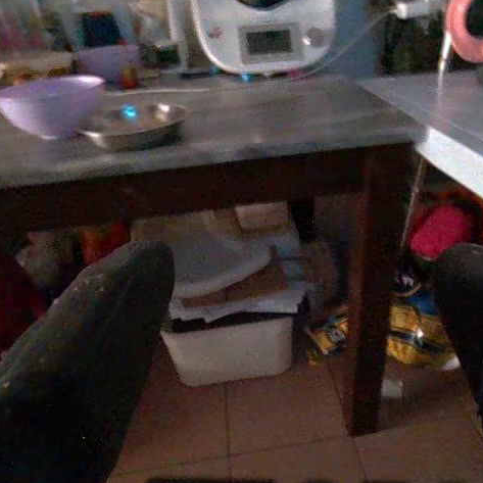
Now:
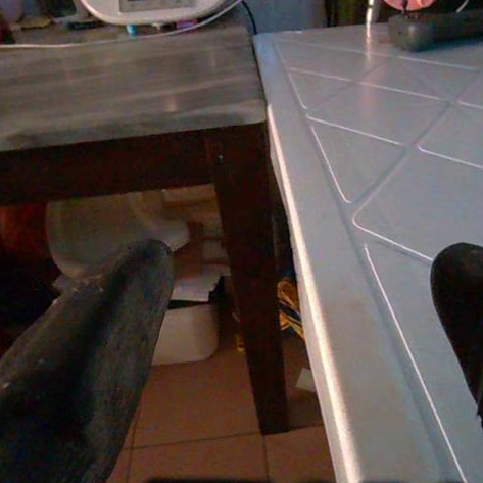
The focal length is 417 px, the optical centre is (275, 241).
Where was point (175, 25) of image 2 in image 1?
[285, 74]
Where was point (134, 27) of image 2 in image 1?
[248, 76]
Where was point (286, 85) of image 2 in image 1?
[426, 114]
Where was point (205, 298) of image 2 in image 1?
[294, 310]
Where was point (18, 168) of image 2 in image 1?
[238, 176]
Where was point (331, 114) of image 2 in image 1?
out of view
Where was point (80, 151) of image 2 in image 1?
[288, 162]
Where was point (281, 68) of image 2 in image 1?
[408, 104]
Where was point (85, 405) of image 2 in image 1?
on the gripper
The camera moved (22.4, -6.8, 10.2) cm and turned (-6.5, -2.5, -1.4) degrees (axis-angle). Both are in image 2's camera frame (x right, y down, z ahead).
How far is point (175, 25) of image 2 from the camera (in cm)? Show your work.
In image 1: (285, 74)
Lens distortion: small
With the camera's turn undone = (285, 74) rotated by (6.5, 2.5, 1.4) degrees = (309, 16)
Disparity in x = 309 - 175 = 134 px
Pixels from centre = 309 - 275 = 34 px
Depth = (focal length * move right - pixels from centre * move ahead) / disparity = (417 * 22.4 - 34 * 10.2) / 134 = (9340.8 - 346.8) / 134 = 8994 / 134 = 67.1 cm
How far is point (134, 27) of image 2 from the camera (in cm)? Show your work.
In image 1: (248, 76)
Lens distortion: small
With the camera's turn undone = (248, 76) rotated by (6.5, 2.5, 1.4) degrees = (270, 18)
Disparity in x = 270 - 134 = 136 px
Pixels from centre = 270 - 275 = -5 px
Depth = (focal length * move right - pixels from centre * move ahead) / disparity = (417 * 22.4 - (-5) * 10.2) / 136 = (9340.8 - (-51)) / 136 = 9391.8 / 136 = 69.1 cm
